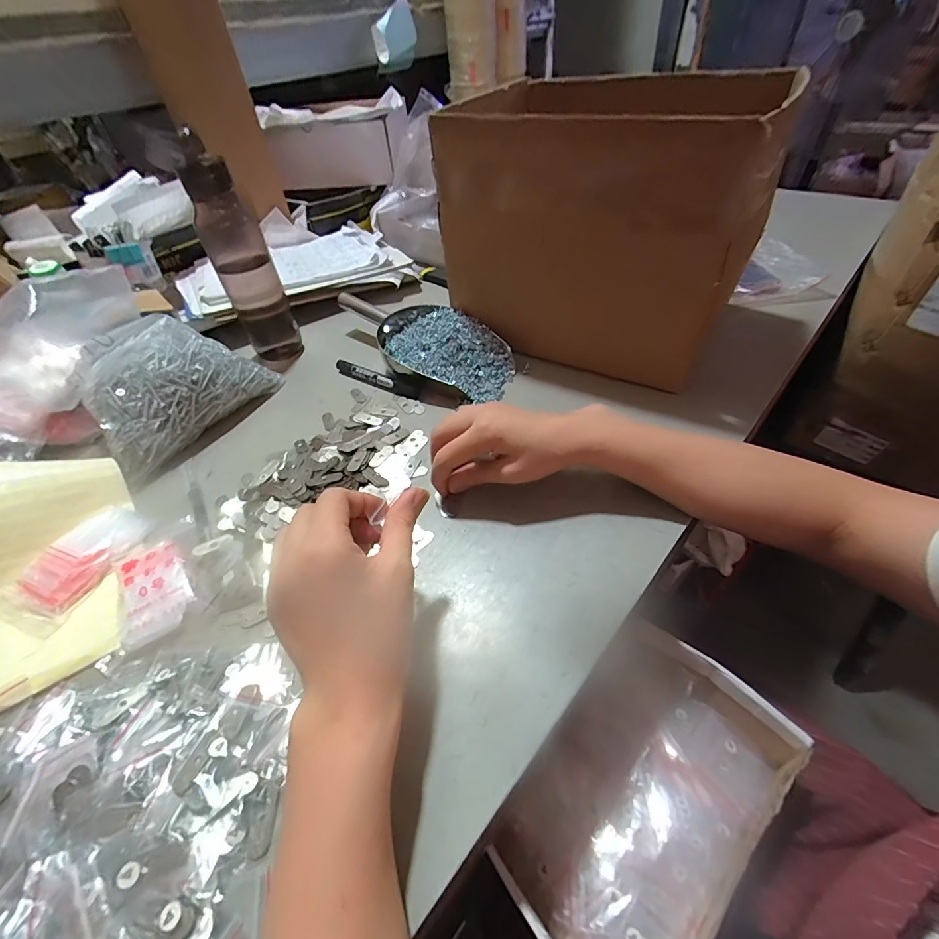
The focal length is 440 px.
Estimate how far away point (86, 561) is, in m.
0.38
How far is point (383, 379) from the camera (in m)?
0.54
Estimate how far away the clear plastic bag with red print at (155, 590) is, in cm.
35.4
